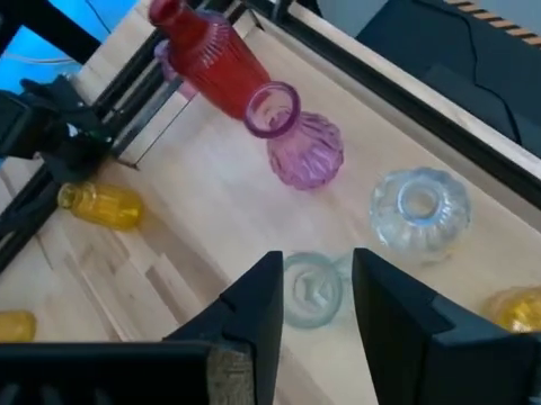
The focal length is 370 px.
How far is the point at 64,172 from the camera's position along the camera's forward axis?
2.016ft

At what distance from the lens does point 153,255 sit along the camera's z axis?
0.549 metres

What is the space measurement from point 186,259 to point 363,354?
1.037 feet

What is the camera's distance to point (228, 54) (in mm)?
287

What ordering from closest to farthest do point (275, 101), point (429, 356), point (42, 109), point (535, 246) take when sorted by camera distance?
point (429, 356)
point (275, 101)
point (535, 246)
point (42, 109)

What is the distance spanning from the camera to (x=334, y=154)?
0.270 metres

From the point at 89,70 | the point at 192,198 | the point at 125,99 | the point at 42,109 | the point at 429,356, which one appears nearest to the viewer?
the point at 429,356

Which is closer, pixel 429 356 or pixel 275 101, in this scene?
pixel 429 356

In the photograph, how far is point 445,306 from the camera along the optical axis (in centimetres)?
6.8

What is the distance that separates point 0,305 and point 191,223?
20.04 inches

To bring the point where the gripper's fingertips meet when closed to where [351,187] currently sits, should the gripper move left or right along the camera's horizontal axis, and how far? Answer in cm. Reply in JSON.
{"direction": "right", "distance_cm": 5.4}

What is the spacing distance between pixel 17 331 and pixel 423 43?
1.443 metres

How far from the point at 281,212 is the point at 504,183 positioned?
0.260 meters

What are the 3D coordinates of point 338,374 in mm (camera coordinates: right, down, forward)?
(53, 133, 279)

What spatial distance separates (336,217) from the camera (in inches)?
12.10

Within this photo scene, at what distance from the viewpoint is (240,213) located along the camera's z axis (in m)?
0.343

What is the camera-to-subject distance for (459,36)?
1.272 m

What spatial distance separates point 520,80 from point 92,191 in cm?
130.2

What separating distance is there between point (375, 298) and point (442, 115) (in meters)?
0.404

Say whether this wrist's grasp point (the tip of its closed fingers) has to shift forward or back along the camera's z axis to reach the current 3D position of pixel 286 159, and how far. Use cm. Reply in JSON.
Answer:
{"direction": "forward", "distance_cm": 15.5}

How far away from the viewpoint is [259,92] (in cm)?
23.1

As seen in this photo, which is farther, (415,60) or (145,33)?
(415,60)

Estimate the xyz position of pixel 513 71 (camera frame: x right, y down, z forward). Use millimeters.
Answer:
(804, -435, 1172)

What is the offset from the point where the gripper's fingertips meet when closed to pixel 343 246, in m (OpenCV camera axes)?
(0.046, 0.018, 0.191)

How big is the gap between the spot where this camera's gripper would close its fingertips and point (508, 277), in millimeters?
213

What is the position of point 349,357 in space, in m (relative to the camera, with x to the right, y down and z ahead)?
(0.061, 0.120, 0.279)
